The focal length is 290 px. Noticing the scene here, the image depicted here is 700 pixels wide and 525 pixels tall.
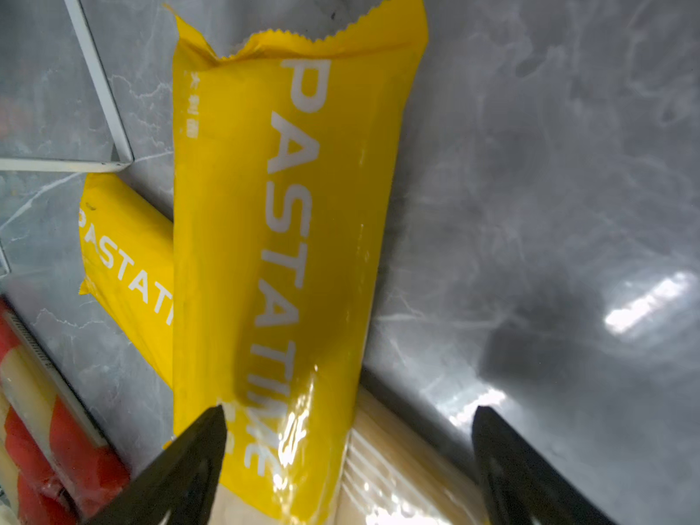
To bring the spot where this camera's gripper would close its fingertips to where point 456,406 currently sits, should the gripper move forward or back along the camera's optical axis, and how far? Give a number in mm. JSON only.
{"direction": "forward", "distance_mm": 21}

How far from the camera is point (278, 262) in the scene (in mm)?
87

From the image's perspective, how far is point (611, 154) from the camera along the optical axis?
0.081m

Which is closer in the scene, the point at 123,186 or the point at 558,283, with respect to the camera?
the point at 558,283

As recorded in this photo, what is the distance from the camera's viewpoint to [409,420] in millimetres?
128

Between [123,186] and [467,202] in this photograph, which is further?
[123,186]

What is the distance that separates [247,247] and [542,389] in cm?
10.7

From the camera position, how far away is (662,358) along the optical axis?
0.086 meters

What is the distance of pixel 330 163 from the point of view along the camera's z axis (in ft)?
0.259

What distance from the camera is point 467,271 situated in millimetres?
104

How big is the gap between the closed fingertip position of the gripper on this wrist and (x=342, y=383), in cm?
1.1

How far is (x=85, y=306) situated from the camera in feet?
0.813

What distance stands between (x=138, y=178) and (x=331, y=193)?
0.162 metres

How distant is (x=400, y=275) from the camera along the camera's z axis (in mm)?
115

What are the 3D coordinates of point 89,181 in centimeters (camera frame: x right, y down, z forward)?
(-14.9, -4.4, 16.5)

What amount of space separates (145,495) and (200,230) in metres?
0.065

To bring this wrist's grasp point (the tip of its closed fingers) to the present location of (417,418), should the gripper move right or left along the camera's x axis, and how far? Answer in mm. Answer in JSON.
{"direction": "right", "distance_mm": 30}

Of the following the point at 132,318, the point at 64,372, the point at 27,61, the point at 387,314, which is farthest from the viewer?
the point at 64,372

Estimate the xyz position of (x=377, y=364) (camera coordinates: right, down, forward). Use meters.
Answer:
(0.012, 0.041, 0.129)

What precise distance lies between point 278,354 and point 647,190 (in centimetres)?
11.3

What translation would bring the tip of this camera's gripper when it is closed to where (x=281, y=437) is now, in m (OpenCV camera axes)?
(-0.021, 0.007, 0.004)

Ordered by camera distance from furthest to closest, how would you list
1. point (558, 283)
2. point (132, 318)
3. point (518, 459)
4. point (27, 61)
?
point (27, 61)
point (132, 318)
point (558, 283)
point (518, 459)

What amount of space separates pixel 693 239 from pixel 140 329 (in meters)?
0.229

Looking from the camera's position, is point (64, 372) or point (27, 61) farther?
point (64, 372)

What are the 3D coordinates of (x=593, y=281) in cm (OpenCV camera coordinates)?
(7.3, 0.5, 8.9)

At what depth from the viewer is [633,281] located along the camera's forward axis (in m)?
0.085

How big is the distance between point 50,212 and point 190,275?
0.802ft
